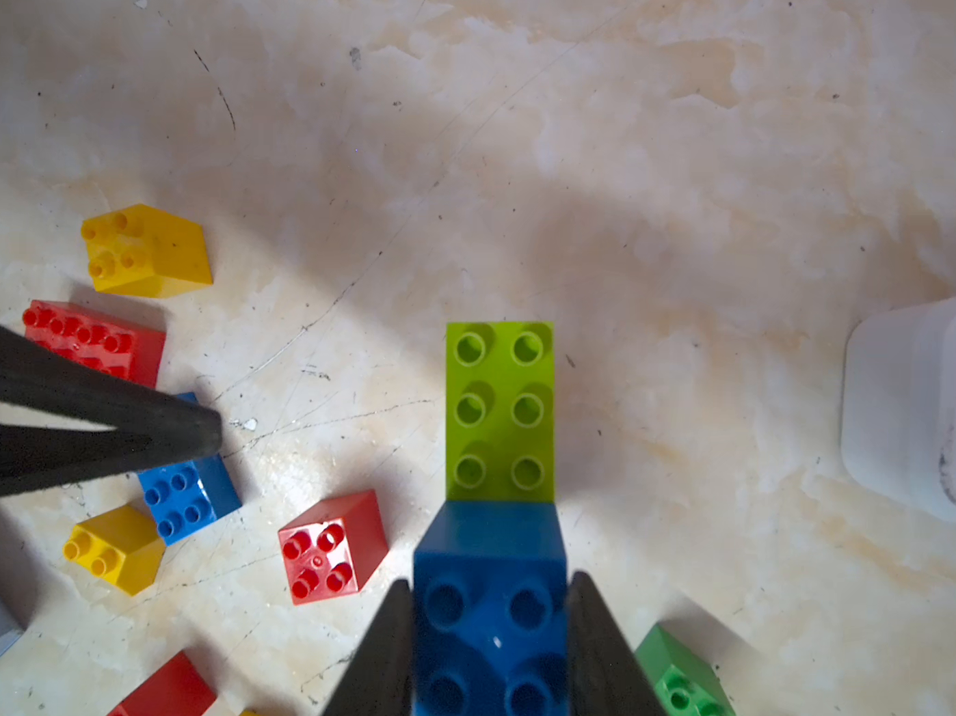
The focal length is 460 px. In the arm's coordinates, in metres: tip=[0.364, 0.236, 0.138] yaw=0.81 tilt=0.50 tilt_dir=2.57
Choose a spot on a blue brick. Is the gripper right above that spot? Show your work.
Blue brick: pixel (488, 555)
Spot straight below the gripper: (480, 612)
Error right in the image ≈ 0.002 m
Error up in the image ≈ 0.012 m
Image right, in the arm's axes = (cos(yaw), sin(yaw)) = (cos(0.81), sin(0.81)) = (0.689, 0.724)
Image up, in the arm's axes = (-sin(yaw), cos(yaw)) = (-0.724, 0.689)
Move = error right × image right + error up × image up = 0.002 × (0.689, 0.724) + 0.012 × (-0.724, 0.689) = (-0.007, 0.010) m
Goal = tip + move = (0.364, 0.236) + (-0.007, 0.010) = (0.357, 0.246) m
Length of the move = √((-0.007)² + 0.010²) = 0.012 m
Lined up (within 0.02 m)? 0.012 < 0.02, so yes
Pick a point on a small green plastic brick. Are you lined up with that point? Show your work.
Small green plastic brick: pixel (502, 356)
Spot straight below the gripper: (480, 612)
Error right in the image ≈ 0.003 m
Error up in the image ≈ 0.049 m
Image right, in the arm's axes = (cos(yaw), sin(yaw)) = (cos(0.81), sin(0.81)) = (0.689, 0.724)
Image up, in the arm's axes = (-sin(yaw), cos(yaw)) = (-0.724, 0.689)
Move = error right × image right + error up × image up = 0.003 × (0.689, 0.724) + 0.049 × (-0.724, 0.689) = (-0.033, 0.036) m
Goal = tip + move = (0.364, 0.236) + (-0.033, 0.036) = (0.331, 0.272) m
Length of the move = √((-0.033)² + 0.036²) = 0.049 m
Lined up (within 0.02 m)? 0.049 ≥ 0.02, so no
